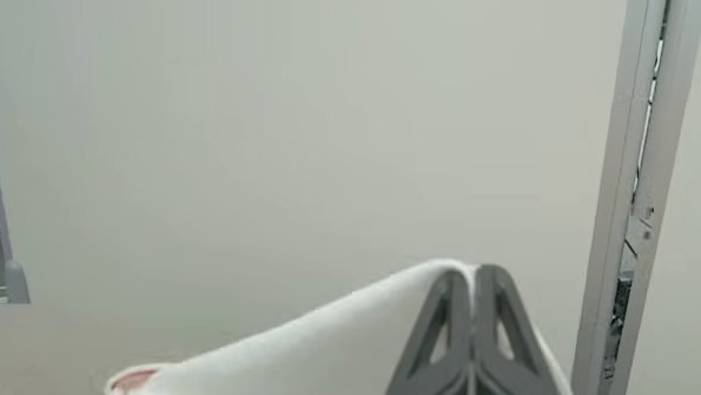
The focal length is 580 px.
Distance between the point at (271, 112) and the point at (246, 321) please
(Unit: centimetres) Roughly is fine.

30 centimetres

Can you see whether the point at (246, 321) or the point at (580, 204) is farther from the camera?

the point at (246, 321)

Depth check: which is nearer the camera, the point at (271, 112) or the point at (7, 129)?

the point at (271, 112)

